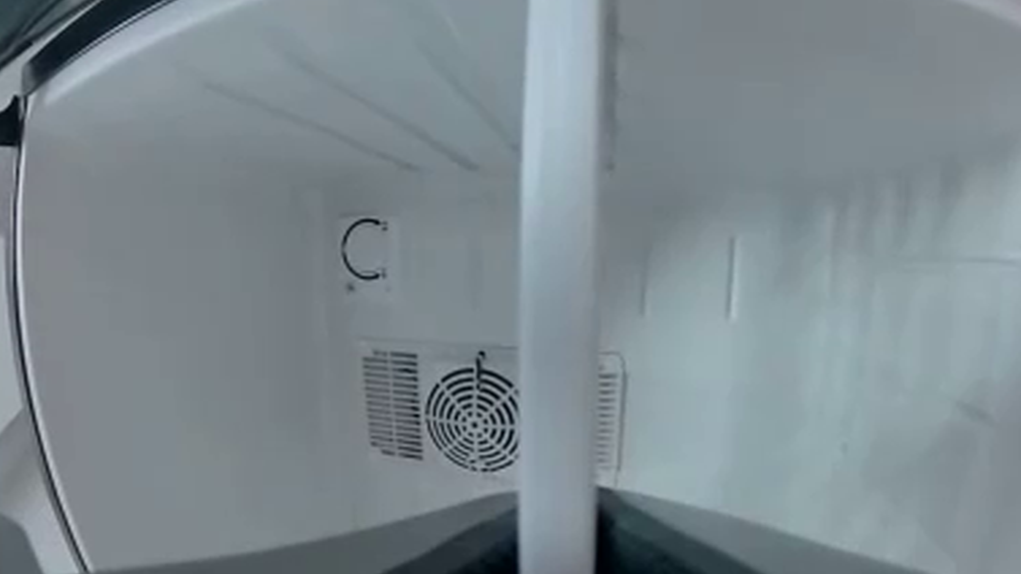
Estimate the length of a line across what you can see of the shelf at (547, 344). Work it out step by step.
Real size ≈ 1.3 cm
Opposite edges: (518, 344), (594, 345)
Size in pixels = √((594 − 518)² + (345 − 344)²) = 76 px
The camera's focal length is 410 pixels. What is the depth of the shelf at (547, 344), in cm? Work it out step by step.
Depth = focal length × real size ÷ size in pixels = 410 × 1.3 ÷ 76 = 7.0 cm
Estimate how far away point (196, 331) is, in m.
0.184
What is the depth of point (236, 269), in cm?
20.8
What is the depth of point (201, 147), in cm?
15.4
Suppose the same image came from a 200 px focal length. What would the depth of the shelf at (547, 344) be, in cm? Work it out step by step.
Depth = focal length × real size ÷ size in pixels = 200 × 1.3 ÷ 76 = 3.4 cm
